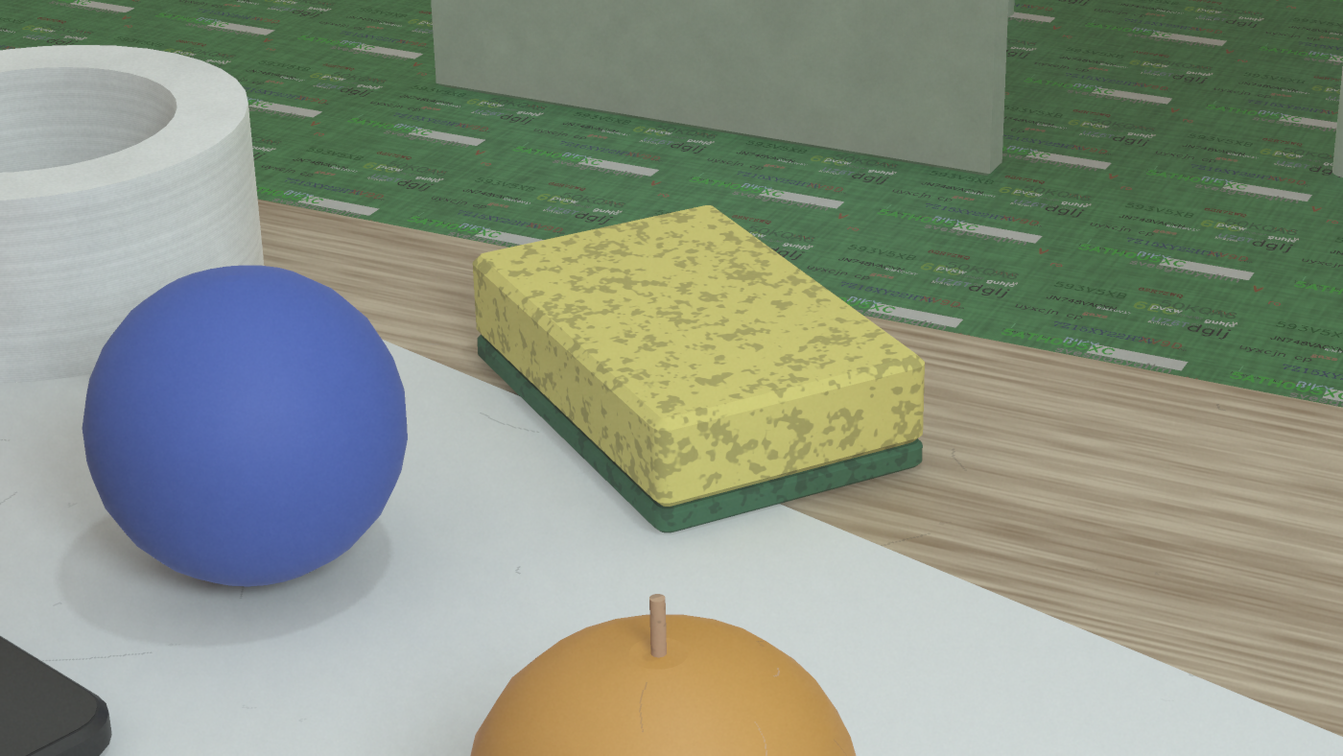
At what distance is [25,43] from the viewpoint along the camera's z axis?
2.760 m

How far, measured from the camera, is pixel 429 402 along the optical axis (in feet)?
2.045

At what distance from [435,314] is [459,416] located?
0.197 ft

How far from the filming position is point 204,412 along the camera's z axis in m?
0.508

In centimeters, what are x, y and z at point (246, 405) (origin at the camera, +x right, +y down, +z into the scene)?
(-8.3, 0.5, 50.9)

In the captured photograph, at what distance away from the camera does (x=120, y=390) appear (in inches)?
20.34

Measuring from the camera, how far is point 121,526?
53.0 cm

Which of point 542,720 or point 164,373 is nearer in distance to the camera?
point 542,720

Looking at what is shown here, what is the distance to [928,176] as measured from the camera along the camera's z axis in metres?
2.376

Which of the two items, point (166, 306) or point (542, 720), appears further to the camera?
point (166, 306)

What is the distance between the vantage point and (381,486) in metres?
0.531

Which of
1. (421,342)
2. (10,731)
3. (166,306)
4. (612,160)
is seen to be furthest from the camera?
(612,160)

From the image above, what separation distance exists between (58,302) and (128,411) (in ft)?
0.412

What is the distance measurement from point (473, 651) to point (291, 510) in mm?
46

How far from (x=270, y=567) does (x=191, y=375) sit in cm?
4.4

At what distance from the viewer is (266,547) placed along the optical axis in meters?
0.519

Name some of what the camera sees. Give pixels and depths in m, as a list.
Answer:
- sponge (697,366): 0.576 m

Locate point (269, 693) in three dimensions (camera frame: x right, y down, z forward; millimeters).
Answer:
(-79, 62, 511)
